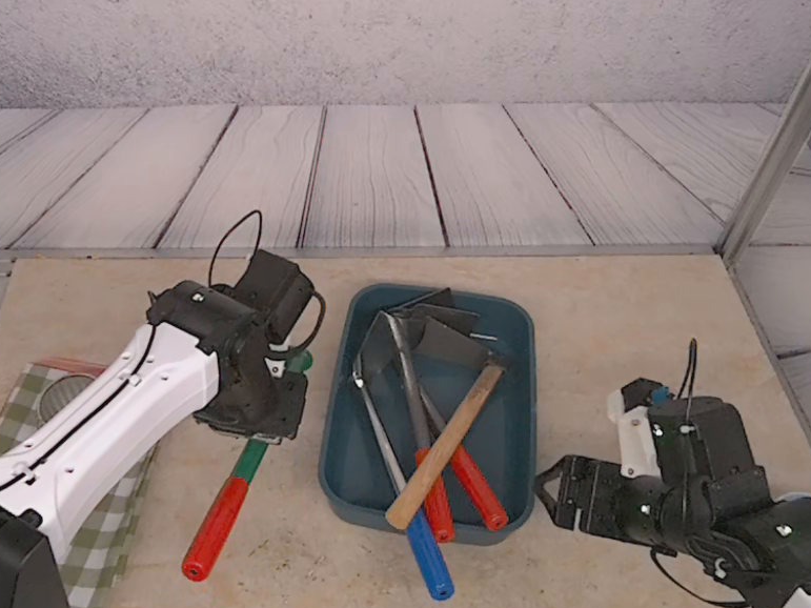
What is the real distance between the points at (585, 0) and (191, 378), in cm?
72.0
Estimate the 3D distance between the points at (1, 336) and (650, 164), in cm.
97.4
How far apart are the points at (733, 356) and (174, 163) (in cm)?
83.5
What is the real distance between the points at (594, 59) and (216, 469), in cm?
71.8
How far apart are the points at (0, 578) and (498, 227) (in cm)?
96.9
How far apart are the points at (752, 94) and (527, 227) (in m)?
0.349
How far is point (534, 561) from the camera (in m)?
0.917
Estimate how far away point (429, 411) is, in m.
0.972
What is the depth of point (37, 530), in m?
0.461
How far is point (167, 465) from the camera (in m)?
1.001
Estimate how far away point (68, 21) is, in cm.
98.4
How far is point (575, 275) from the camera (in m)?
1.211
